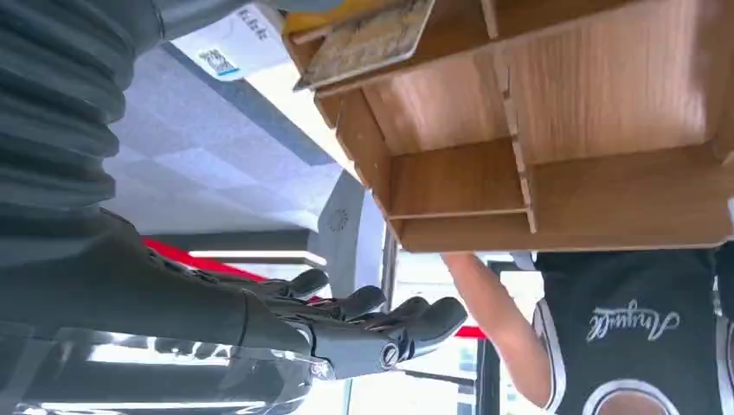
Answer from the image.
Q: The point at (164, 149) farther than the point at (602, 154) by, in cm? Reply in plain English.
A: 205.8 centimetres.
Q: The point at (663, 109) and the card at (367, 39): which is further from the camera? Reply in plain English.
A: The point at (663, 109) is further away.
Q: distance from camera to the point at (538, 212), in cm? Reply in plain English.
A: 24.4 centimetres, roughly.
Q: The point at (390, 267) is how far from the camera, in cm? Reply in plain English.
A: Looks like 176.8 centimetres.
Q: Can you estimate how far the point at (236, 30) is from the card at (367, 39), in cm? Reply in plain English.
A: Approximately 13.0 centimetres.
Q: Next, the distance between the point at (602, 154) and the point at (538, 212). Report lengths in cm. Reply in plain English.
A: About 5.4 centimetres.
